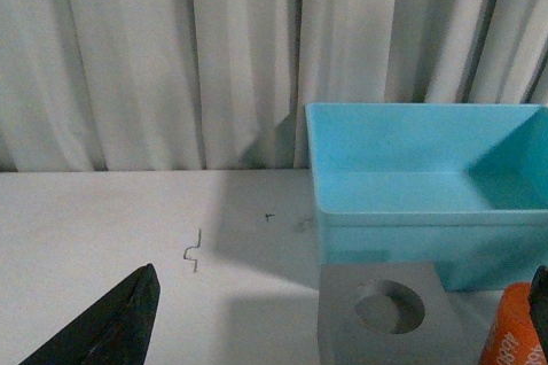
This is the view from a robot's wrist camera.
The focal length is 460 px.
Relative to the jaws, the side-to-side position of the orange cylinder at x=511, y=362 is 15.1 cm right.
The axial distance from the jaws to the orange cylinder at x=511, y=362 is 14.1 cm.
